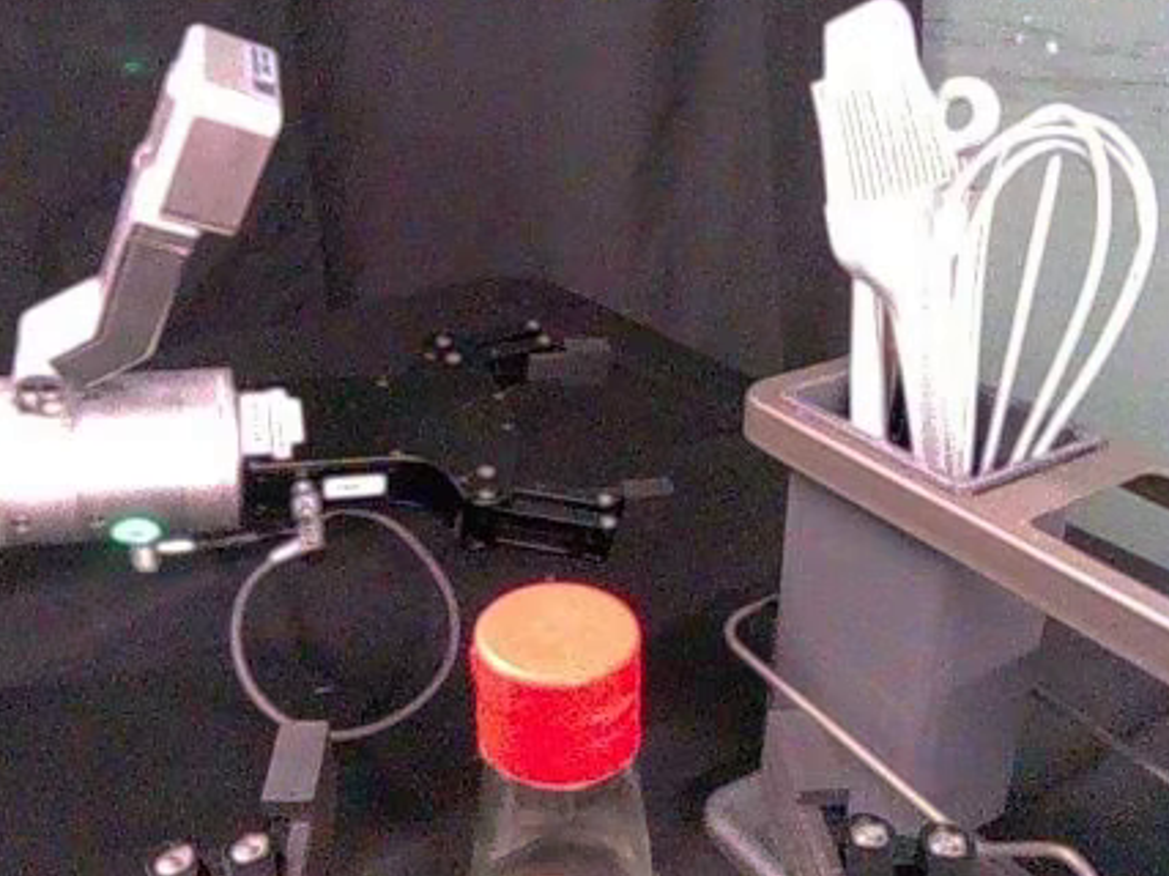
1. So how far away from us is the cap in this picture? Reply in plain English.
The distance from the camera to the cap is 18.5 centimetres.
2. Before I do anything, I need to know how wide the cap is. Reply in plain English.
To grasp the cap, the gripper must open about 2.8 centimetres.
